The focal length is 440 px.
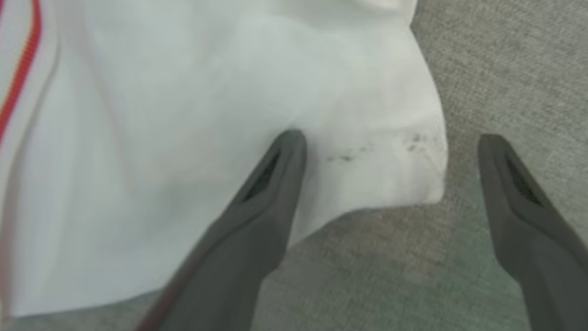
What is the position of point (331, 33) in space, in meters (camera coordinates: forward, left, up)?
(0.100, -0.009, 0.031)

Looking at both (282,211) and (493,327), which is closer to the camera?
(282,211)

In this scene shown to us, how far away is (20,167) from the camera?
0.117 m

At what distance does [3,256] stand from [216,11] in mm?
79

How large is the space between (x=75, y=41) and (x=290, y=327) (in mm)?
88

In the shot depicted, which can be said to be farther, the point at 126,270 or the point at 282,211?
the point at 126,270

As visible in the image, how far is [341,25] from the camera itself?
0.099m

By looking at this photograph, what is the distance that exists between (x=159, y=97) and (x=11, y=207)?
4.5 cm

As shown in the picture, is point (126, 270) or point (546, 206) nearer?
point (546, 206)

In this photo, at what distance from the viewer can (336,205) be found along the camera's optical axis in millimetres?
106

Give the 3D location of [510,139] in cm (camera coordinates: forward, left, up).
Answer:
(10.3, -5.5, 0.6)

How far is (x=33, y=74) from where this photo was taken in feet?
0.369

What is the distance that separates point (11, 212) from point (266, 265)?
71 mm

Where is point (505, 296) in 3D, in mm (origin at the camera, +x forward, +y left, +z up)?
(109, -55, -34)

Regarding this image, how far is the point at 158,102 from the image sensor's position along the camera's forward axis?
0.357 feet

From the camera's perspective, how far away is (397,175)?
9.8 centimetres

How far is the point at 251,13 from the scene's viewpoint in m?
0.103

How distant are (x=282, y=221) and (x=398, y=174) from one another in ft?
0.094

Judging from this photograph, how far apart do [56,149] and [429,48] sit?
9.4 cm

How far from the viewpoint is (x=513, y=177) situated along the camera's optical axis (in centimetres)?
8.8

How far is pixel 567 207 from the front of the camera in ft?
0.341
